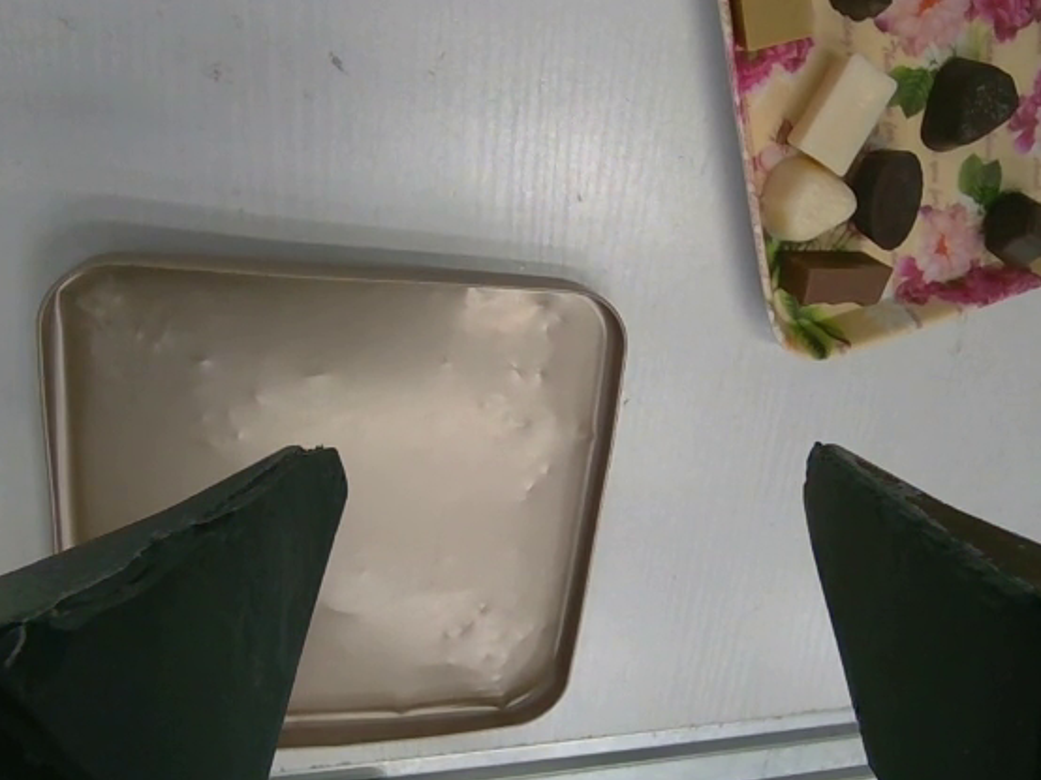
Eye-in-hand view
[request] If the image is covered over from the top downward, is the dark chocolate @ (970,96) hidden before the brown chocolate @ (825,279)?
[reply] yes
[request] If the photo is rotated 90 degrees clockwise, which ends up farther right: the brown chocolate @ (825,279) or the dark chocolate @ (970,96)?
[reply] the dark chocolate
